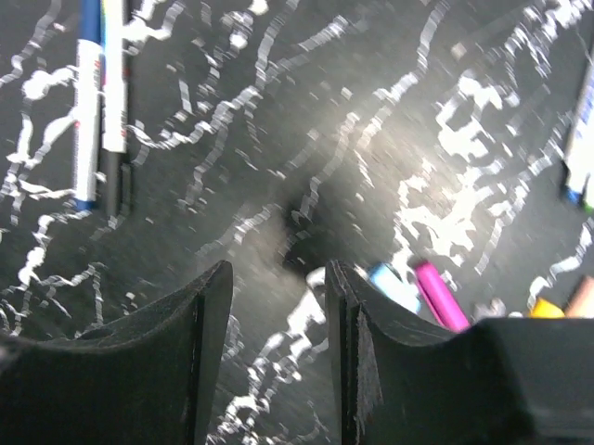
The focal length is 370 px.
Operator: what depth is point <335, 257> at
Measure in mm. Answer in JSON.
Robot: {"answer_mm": 218}
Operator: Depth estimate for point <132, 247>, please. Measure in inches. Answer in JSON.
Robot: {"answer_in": 9.2}
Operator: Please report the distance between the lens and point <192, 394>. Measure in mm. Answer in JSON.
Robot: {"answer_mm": 91}
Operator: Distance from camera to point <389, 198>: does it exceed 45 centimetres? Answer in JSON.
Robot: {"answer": false}
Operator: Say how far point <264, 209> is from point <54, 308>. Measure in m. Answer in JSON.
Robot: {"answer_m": 0.163}
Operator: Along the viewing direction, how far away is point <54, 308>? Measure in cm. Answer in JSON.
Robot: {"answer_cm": 24.7}
